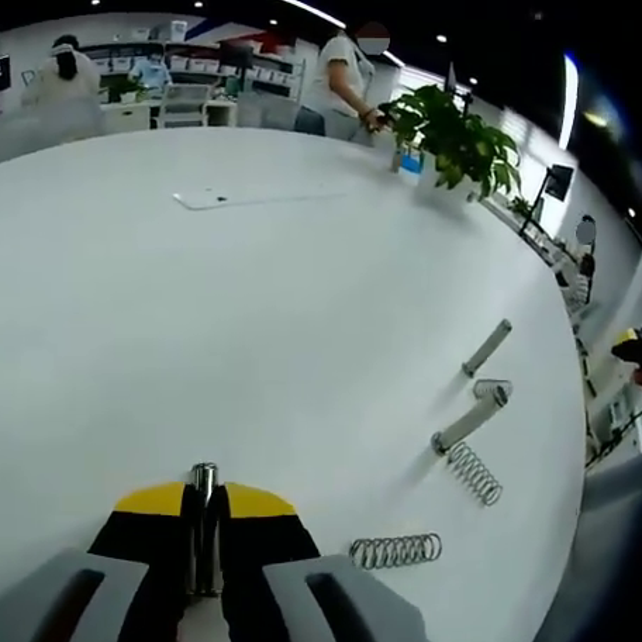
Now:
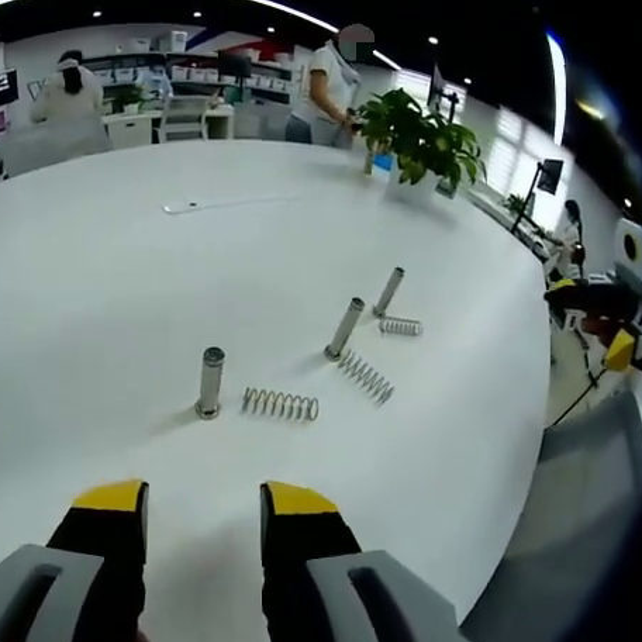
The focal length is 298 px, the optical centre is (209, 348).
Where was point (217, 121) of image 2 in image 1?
[218, 111]
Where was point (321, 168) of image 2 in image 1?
[346, 163]
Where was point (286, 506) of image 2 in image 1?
on the gripper
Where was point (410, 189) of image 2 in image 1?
[445, 193]
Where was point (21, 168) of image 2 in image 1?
[10, 153]
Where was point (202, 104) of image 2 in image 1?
[202, 94]
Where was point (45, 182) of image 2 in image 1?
[31, 169]
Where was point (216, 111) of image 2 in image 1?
[217, 101]
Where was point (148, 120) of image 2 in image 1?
[146, 108]
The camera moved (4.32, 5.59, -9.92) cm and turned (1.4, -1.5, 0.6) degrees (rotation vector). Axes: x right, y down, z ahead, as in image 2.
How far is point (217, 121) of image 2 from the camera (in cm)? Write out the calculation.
Match in image 1: (218, 111)
Lens distortion: too large to triangulate
Depth by eye ≈ 241.9 cm
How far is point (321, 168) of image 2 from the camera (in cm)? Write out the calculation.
Match in image 1: (346, 163)
Lens distortion: too large to triangulate
Depth by eye ≈ 72.5 cm
